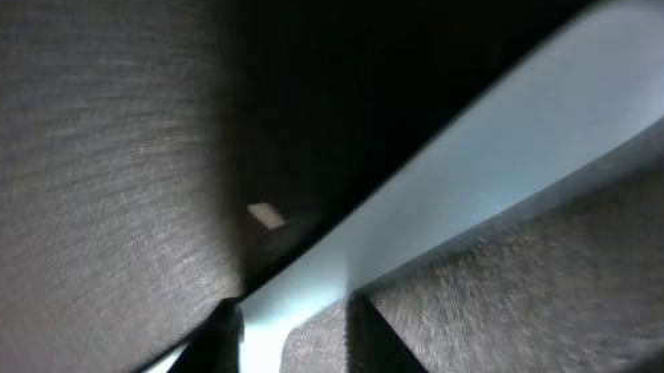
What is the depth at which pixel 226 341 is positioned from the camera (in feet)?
0.241

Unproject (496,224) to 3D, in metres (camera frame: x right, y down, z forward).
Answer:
(0.034, 0.008, 0.093)

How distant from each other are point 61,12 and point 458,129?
7.6 cm

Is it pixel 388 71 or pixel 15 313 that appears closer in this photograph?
pixel 388 71

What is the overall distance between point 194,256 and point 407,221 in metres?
0.046

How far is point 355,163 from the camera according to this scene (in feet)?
0.271

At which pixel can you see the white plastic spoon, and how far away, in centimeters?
[460,190], 9.0 centimeters

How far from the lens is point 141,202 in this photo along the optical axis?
87 millimetres

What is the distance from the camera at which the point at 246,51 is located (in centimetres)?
7.4

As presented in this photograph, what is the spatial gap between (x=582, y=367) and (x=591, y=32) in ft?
0.229

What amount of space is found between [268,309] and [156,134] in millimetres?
47

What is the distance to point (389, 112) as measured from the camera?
0.077m

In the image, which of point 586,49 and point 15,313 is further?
point 15,313

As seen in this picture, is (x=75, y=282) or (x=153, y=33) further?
(x=75, y=282)

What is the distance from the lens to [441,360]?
0.100 m

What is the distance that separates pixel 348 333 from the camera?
0.093 meters

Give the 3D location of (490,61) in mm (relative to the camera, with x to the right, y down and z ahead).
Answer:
(27, -22, 76)

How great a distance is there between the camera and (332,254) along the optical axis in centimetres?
9.3
